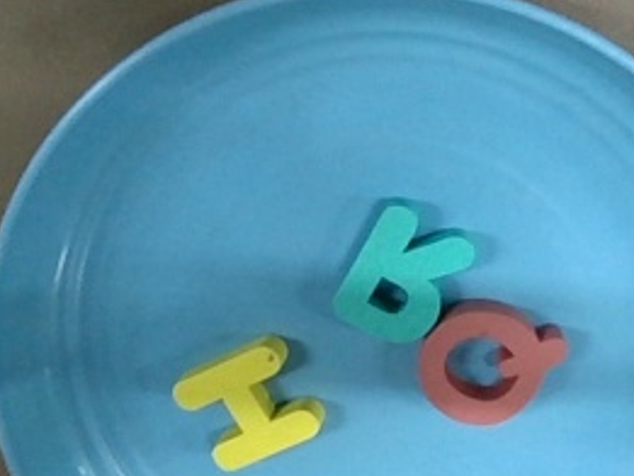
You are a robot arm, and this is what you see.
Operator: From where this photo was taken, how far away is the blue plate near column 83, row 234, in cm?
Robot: 24.1 centimeters.
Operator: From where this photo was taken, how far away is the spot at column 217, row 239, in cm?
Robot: 24.4 centimeters.
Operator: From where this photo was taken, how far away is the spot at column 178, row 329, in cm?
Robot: 25.4 centimeters.
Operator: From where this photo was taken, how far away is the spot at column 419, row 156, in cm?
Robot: 22.9 centimeters.
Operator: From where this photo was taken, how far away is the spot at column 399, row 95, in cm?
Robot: 22.3 centimeters.
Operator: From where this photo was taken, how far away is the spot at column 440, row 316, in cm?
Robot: 24.0 centimeters.
